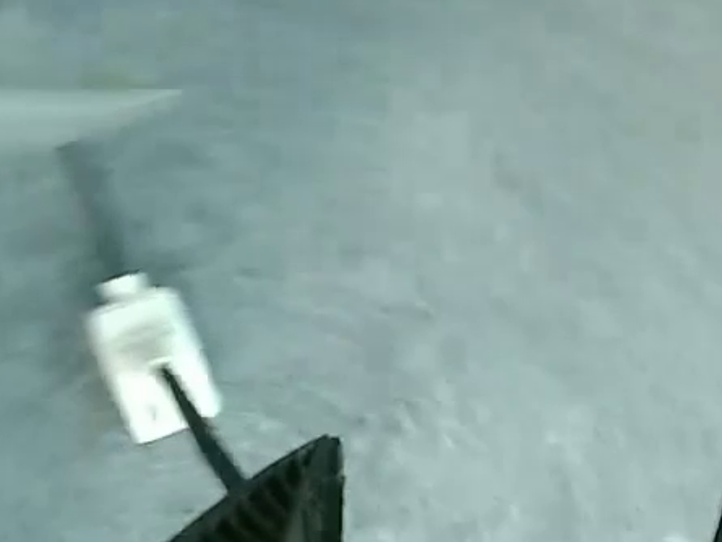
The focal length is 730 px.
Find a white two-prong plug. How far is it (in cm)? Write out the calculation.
Position in the image: (141, 335)
Edge pixels: (117, 278), (181, 429)
Span in the image = √((181 − 117)² + (429 − 278)²) = 164 px
Physical span ≈ 5.8 cm
Depth = focal length × physical span / span in the image = 730 × 5.8 / 164 = 25.8 cm
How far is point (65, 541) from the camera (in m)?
0.263
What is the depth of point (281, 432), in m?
0.281
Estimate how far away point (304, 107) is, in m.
0.272
